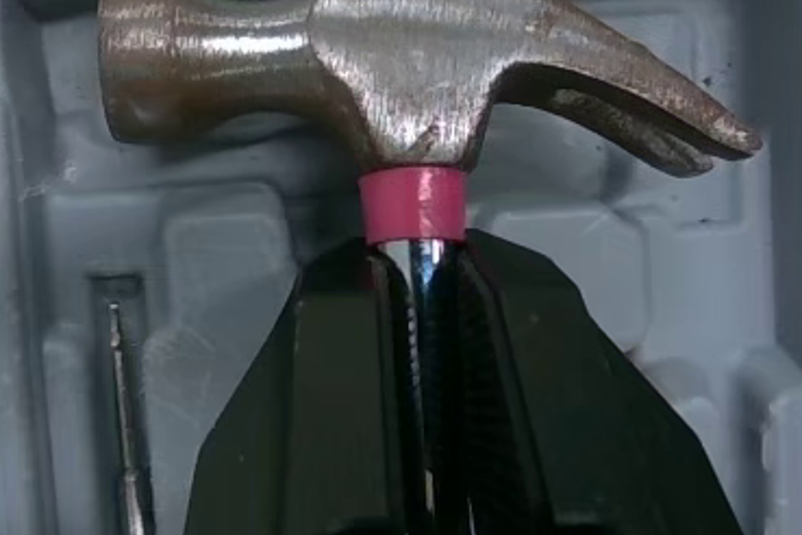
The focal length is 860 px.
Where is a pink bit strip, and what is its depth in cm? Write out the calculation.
Pixel: (409, 201)
Endpoints: (362, 207), (464, 202)
Span in pixels = sqrt((464 - 362)^2 + (207 - 202)^2) = 102 px
True span: about 1.1 cm
Distance = focal length * true span / span in pixels = 860 * 1.1 / 102 = 9.3 cm
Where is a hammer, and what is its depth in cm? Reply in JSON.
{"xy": [394, 53], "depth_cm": 9.3}
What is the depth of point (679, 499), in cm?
6.3
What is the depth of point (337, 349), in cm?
7.3
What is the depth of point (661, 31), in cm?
12.4
